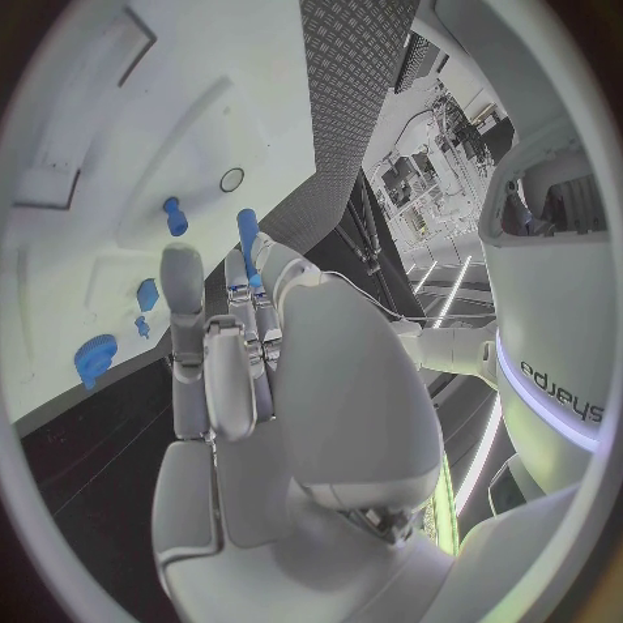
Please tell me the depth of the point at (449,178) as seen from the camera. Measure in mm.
1828 mm
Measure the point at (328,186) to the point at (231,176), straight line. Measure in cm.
20.4 cm
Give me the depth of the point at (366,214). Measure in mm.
595 mm
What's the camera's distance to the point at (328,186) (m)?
0.276 m
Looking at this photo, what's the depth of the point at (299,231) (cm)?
39.0 cm
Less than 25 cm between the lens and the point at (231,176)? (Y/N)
Y
